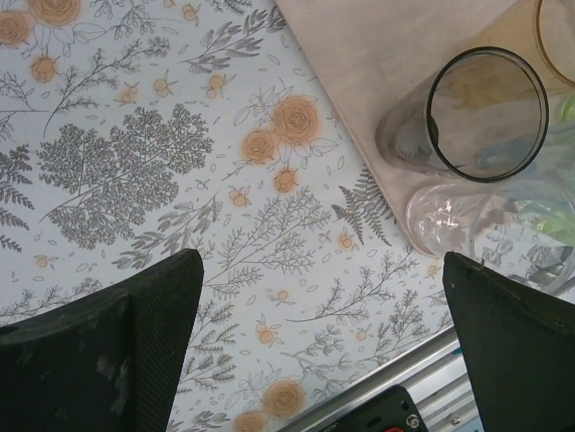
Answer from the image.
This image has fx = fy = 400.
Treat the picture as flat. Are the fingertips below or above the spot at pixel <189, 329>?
Above

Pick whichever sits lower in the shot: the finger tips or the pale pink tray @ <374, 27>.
The finger tips

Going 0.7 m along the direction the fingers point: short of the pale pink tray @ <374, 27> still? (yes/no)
No

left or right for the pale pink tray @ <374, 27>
Right

